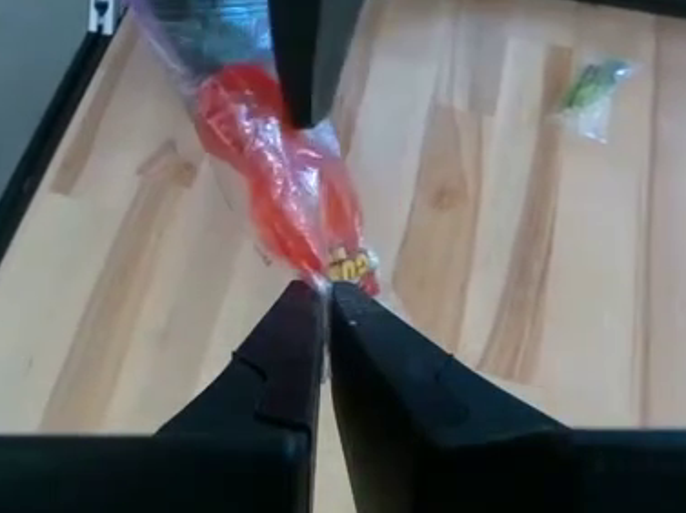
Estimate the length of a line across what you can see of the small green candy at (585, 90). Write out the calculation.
Physical size ≈ 2.7 cm
Edge pixels: (571, 85), (611, 101)
Size in the image = √((611 - 571)² + (101 - 85)²) = 43 px
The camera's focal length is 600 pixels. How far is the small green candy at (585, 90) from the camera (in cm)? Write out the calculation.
Distance from the camera = focal length · physical size / size in the image = 600 · 2.7 / 43 = 37.7 cm
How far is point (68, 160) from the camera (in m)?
0.39
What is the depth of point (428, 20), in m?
0.42
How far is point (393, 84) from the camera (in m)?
0.40
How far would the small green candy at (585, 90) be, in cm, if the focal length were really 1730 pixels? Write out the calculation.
Distance from the camera = focal length · physical size / size in the image = 1730 · 2.7 / 43 = 108.6 cm
